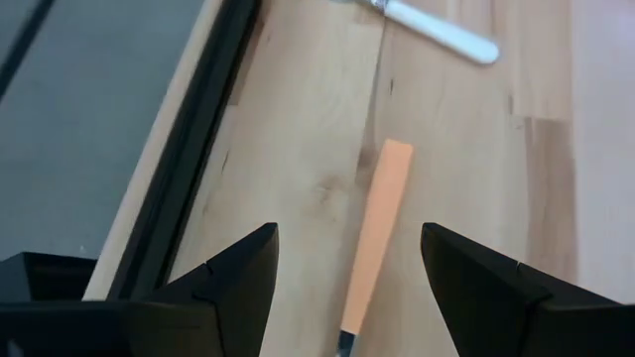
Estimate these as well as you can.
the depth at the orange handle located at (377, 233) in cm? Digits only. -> 18.0
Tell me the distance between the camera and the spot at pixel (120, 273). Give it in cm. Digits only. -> 17.4
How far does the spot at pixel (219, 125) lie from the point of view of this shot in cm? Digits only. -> 21.5
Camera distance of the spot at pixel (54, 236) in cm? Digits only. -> 100.1
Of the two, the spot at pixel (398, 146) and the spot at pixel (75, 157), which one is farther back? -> spot at pixel (75, 157)
